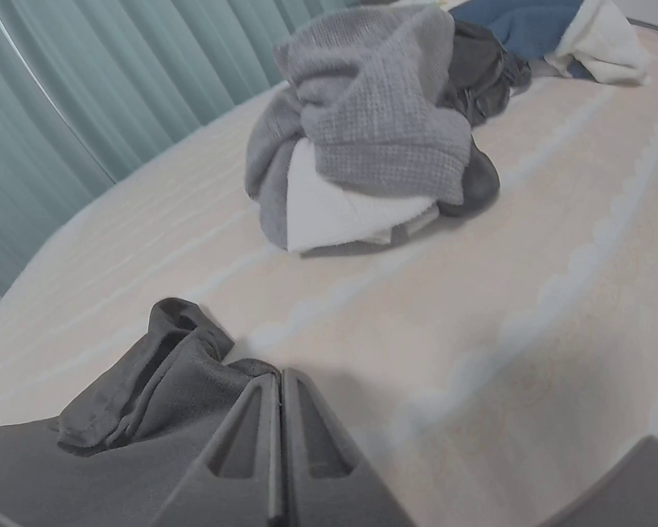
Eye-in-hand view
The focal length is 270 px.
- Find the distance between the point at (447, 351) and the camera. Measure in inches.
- 4.7 inches
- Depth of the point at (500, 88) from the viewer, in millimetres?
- 225 millimetres
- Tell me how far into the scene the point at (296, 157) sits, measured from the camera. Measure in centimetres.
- 19.0 centimetres
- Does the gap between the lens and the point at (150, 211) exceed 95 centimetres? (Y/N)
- N
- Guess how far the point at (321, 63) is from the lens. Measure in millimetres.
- 157 millimetres
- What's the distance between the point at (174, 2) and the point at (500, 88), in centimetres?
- 138.5 centimetres
